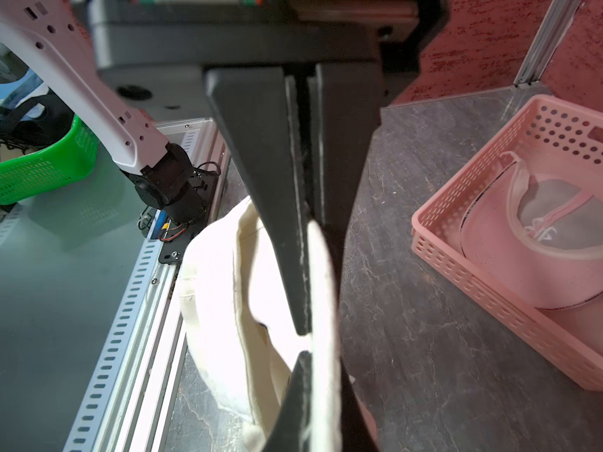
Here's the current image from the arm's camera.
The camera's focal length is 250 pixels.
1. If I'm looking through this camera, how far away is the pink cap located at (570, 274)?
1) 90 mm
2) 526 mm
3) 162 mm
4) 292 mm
4
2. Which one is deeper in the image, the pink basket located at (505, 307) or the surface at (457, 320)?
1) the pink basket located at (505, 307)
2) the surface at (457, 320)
2
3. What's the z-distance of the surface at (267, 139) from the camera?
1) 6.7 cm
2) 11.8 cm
1
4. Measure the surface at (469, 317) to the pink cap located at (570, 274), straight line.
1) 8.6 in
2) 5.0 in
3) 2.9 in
2
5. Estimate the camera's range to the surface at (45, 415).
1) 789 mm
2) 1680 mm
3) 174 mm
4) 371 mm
4
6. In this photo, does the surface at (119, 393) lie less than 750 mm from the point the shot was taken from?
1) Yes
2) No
1
